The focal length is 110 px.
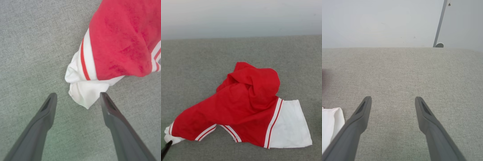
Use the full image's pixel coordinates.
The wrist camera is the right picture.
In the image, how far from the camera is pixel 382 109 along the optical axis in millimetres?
204

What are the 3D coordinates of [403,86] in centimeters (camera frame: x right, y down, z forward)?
(0.1, 1.4, 24.4)

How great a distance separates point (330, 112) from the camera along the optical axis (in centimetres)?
18.1

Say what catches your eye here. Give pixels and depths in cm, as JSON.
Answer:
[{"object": "pole", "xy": [440, 22], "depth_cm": 52.5}]

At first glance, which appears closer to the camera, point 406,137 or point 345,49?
point 406,137

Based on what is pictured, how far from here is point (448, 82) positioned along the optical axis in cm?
26.5

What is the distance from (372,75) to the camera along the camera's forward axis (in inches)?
10.35

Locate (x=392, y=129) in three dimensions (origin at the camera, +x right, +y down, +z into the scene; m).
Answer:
(-0.016, 0.081, 0.182)

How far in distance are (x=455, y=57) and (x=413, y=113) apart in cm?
24.2

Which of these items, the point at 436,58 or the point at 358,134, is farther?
the point at 436,58

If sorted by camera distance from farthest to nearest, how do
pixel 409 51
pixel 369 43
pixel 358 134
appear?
pixel 369 43, pixel 409 51, pixel 358 134

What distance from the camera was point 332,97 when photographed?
21.3 centimetres

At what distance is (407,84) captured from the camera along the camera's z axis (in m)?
0.25

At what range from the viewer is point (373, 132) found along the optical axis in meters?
0.18

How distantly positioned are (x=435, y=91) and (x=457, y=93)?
0.05 meters

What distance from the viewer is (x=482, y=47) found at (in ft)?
2.18

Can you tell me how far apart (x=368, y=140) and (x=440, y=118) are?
12.8 centimetres

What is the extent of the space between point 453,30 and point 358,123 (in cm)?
65.7
